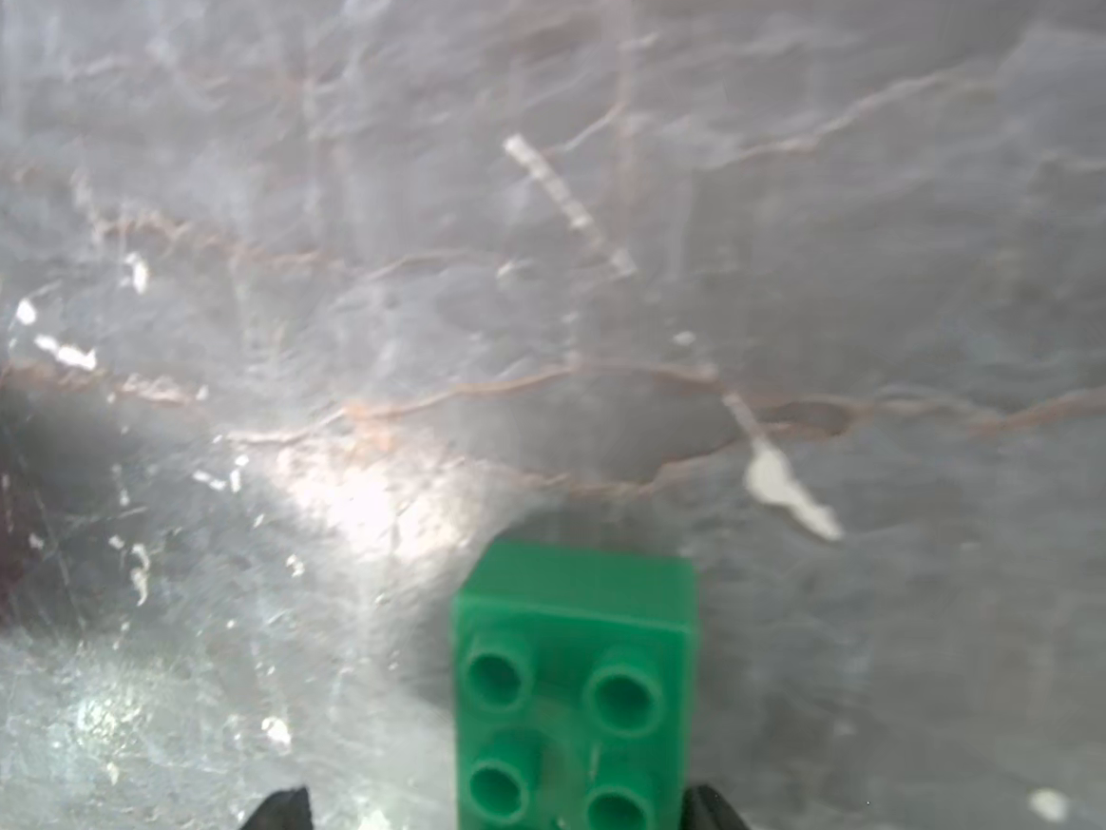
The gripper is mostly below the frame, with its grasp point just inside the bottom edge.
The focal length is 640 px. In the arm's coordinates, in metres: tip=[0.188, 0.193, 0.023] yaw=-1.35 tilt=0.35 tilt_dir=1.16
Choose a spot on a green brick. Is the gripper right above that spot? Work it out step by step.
Green brick: pixel (576, 627)
Going straight down, the gripper lands at: (495, 822)
Offset right in the image ~ 0.012 m
Offset up in the image ~ 0.033 m
Image right, in the arm's axes = (cos(yaw), sin(yaw)) = (cos(-1.35), sin(-1.35)) = (0.219, -0.976)
Image up, in the arm's axes = (-sin(yaw), cos(yaw)) = (0.976, 0.219)
Move = offset right * image right + offset up * image up = 0.012 * (0.219, -0.976) + 0.033 * (0.976, 0.219) = (0.035, -0.004) m
New position = tip + move = (0.188, 0.193) + (0.035, -0.004) = (0.223, 0.189) m
Distance to move = sqrt(0.035**2 + (-0.004)**2) = 0.035 m
Lined up (within 0.02 m)? 0.035 >= 0.02, so no
